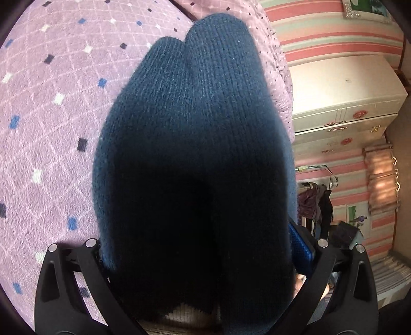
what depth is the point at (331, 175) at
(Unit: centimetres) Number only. 196.0
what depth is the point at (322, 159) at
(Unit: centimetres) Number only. 211.0
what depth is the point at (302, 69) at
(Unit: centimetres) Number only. 116.5
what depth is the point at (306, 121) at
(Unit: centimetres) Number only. 125.8
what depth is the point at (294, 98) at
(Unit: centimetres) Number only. 119.3
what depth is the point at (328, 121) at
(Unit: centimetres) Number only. 119.8
